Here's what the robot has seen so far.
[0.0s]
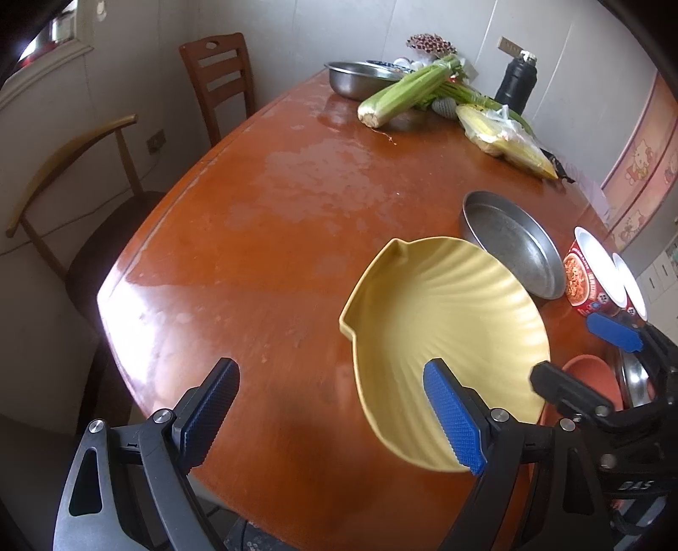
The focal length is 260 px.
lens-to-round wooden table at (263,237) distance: 187 mm
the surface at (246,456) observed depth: 109 mm
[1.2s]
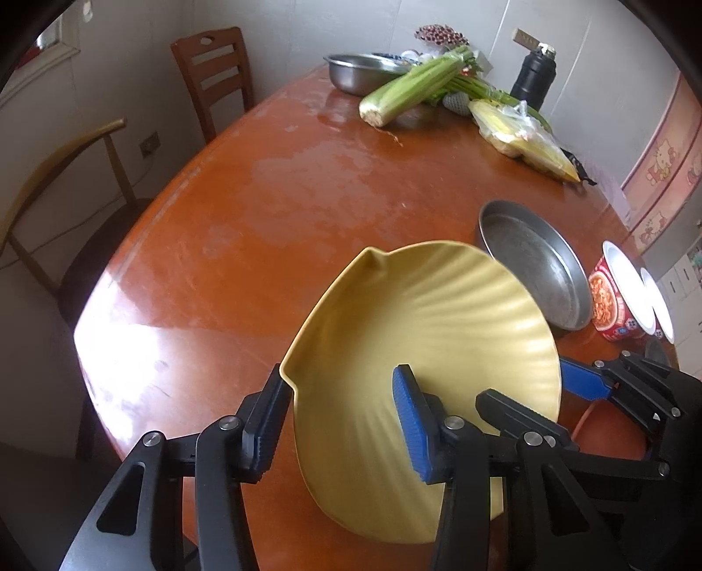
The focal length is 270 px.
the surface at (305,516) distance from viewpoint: 97 mm
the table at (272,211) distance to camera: 193 mm
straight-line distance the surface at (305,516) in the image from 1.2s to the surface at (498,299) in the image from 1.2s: 154 mm
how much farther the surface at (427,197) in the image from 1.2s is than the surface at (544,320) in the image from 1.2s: 105 mm
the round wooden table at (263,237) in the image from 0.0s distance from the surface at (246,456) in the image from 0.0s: 146 mm
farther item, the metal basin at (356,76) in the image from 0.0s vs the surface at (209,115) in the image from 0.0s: The surface at (209,115) in the image from 0.0s
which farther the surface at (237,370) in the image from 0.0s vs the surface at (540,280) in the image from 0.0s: The surface at (540,280) in the image from 0.0s
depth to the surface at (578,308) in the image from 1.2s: 180 mm
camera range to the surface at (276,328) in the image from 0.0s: 150 mm
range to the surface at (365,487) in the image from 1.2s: 98 mm
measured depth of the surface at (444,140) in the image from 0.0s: 357 mm
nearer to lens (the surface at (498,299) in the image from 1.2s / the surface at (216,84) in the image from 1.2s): The surface at (498,299) in the image from 1.2s
